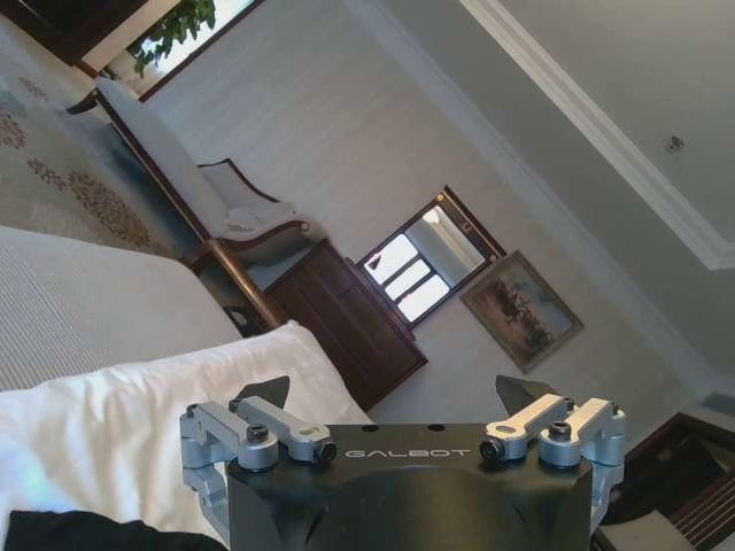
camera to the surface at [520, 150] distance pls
I'd say 3.49 m.
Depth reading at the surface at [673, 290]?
The surface at [673, 290] sits about 3.07 m away.
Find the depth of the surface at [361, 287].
It's about 3.23 m away.
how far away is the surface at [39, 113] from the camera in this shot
Around 2.73 m.
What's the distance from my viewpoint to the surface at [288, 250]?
Around 3.45 m.
